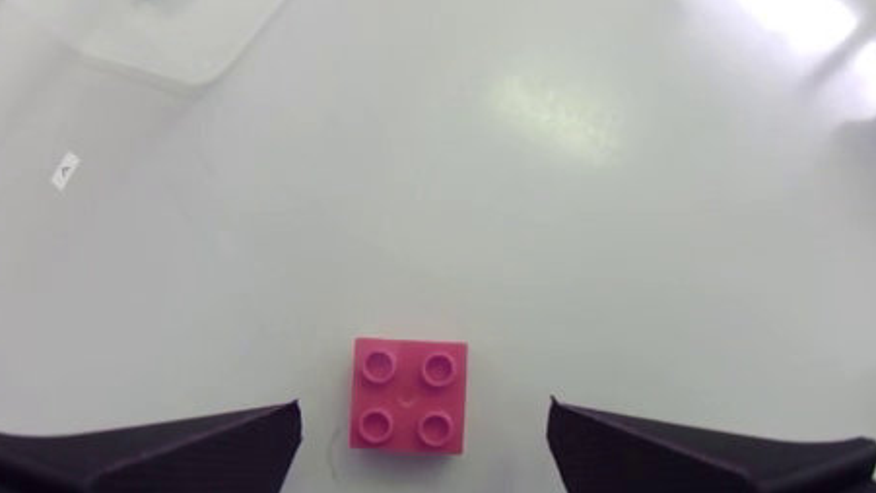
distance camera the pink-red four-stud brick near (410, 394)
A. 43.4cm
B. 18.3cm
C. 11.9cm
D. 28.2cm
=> C
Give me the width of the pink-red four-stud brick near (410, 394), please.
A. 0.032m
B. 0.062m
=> A
